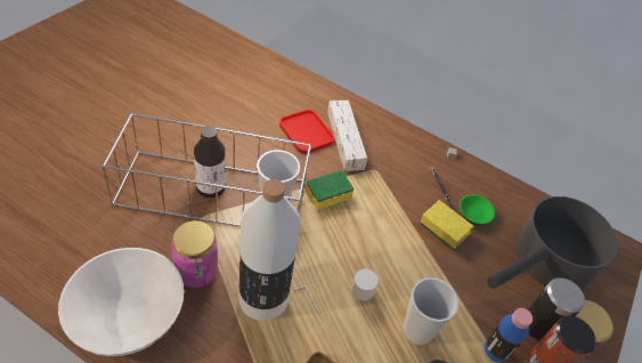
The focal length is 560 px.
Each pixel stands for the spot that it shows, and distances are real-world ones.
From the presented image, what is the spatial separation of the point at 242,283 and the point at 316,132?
0.474 meters

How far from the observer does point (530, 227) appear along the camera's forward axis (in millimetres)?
1092

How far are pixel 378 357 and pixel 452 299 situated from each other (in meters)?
0.162

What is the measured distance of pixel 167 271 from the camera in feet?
3.233

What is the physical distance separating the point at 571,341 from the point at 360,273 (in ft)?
1.206

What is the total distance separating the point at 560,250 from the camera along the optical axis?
1.164m

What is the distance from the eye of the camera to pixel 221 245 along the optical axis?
108.3 centimetres

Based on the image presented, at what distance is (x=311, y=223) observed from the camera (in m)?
1.141

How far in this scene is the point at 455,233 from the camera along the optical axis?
3.690 ft

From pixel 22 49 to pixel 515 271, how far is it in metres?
1.223

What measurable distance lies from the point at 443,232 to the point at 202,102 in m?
0.630

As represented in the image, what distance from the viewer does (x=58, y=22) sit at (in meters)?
1.456

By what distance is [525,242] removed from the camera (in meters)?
1.114

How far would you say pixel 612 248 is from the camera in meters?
1.082

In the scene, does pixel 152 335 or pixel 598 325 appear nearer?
pixel 152 335

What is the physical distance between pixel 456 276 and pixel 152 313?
564mm

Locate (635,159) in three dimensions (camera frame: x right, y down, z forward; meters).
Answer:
(1.436, -0.100, 2.501)

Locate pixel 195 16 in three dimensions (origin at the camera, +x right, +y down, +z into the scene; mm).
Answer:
(-344, -452, 1544)

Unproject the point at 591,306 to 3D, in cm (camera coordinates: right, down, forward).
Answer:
(50.9, 23.5, 104.8)
